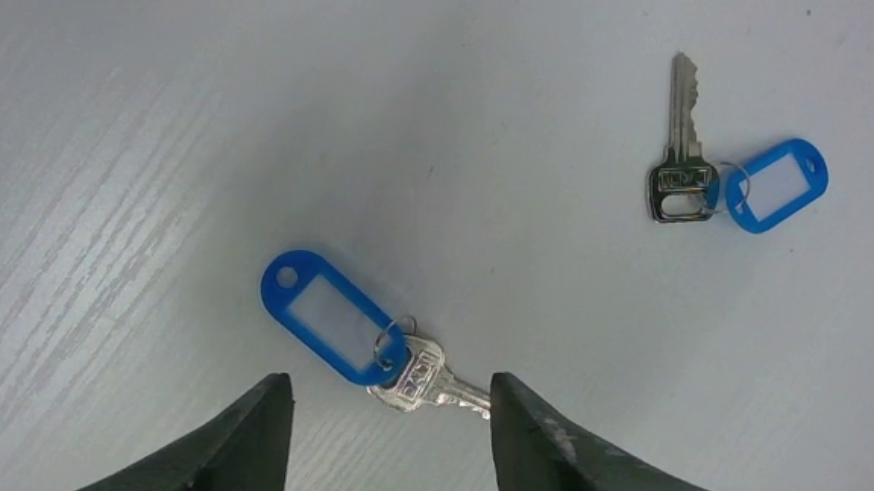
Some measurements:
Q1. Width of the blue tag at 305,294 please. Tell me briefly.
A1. A grasp on the blue tag at 305,294 requires a jaw opening of about 2.2 cm.

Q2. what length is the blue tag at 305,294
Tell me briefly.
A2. At full length, the blue tag at 305,294 measures close to 5.0 cm.

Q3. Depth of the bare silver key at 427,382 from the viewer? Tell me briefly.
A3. The camera is separated from the bare silver key at 427,382 by 18.5 cm.

